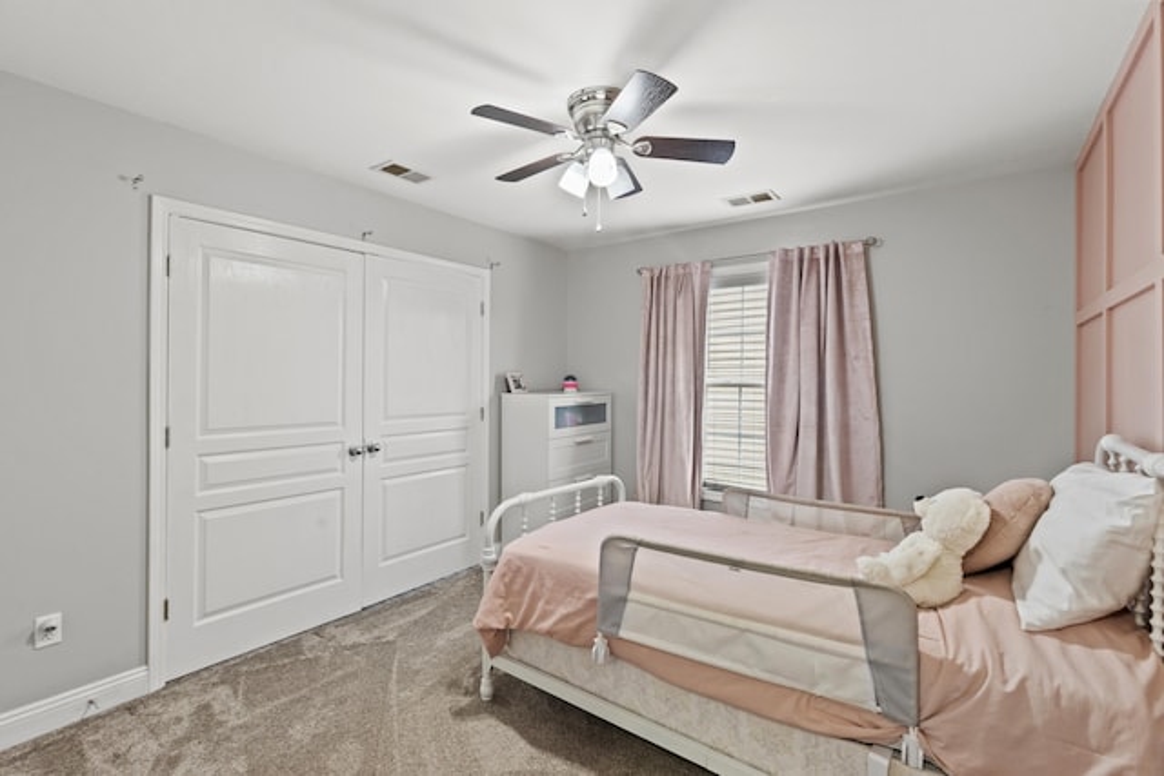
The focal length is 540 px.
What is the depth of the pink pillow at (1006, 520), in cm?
175.6
